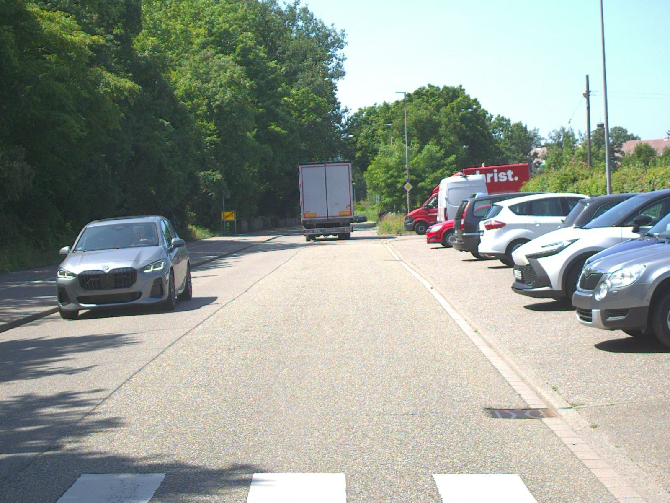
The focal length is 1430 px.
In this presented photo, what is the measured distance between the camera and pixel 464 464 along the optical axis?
890 centimetres

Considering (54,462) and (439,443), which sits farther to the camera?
(439,443)

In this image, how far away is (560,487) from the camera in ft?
26.4

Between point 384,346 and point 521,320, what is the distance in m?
3.55

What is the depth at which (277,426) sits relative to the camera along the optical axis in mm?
10446

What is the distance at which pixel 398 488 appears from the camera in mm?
8075

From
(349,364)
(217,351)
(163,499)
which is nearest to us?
(163,499)

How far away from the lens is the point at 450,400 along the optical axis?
11758mm

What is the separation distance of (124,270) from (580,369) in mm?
10563

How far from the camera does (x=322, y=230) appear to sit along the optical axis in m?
69.3

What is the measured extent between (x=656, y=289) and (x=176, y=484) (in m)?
7.09

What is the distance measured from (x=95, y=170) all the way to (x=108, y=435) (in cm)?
4223

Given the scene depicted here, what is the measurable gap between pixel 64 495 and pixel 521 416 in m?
4.37

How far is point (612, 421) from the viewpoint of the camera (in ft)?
34.2

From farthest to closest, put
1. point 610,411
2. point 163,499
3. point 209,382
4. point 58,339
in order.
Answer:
point 58,339 > point 209,382 > point 610,411 > point 163,499

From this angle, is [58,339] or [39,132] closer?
[58,339]

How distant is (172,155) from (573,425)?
57.3 meters

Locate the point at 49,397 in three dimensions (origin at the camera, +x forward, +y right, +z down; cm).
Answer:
(1233, -245, 125)

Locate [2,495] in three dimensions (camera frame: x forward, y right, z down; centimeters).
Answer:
(790, -183, 133)

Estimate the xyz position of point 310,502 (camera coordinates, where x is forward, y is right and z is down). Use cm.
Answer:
(763, -13, 132)

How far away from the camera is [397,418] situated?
10775mm

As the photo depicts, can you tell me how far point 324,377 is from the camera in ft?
43.6

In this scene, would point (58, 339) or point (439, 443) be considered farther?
point (58, 339)
